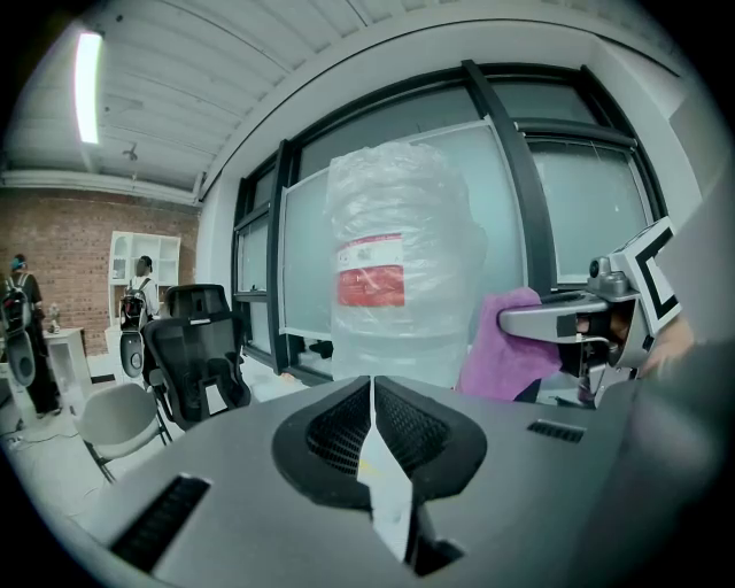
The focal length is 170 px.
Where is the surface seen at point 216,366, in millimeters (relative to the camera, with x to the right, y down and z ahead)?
(-804, 392, 700)

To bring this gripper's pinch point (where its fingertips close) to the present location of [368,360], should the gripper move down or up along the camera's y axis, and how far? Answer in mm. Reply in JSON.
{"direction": "down", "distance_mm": 44}

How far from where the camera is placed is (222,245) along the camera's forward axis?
1586 mm

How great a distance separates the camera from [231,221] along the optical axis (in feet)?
5.389

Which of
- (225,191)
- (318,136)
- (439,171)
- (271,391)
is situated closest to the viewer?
(439,171)

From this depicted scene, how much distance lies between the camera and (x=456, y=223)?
0.216m

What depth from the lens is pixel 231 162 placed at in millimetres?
1410

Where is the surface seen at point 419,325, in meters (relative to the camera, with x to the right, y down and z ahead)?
(0.066, 0.043, 0.218)

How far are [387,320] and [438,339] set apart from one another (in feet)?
0.243

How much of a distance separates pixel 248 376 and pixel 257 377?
10.2 cm

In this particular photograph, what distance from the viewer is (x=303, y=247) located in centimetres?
122.5

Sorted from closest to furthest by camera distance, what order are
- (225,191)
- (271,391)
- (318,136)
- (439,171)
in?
(439,171) < (271,391) < (318,136) < (225,191)

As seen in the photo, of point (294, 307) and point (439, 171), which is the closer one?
point (439, 171)

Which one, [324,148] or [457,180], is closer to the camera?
[457,180]

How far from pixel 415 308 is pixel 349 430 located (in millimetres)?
165

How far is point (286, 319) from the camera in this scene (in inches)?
53.27

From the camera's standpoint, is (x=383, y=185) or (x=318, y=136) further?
(x=318, y=136)

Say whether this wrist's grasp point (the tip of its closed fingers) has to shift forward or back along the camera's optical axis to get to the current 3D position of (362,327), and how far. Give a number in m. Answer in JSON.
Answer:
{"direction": "forward", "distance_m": 0.130}

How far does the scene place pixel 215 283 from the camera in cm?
153.5

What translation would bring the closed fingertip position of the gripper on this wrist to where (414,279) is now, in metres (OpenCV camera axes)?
(0.049, -0.070, 0.104)

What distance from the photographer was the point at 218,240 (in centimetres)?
155.4

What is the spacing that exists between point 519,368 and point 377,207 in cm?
24.8

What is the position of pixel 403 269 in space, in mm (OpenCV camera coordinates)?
(44, -30, 216)

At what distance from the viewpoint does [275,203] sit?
126.6 centimetres

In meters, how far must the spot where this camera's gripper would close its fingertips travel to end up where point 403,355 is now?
0.126

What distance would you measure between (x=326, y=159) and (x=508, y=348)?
162.4 cm

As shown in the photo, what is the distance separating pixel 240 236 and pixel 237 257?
26.1 cm
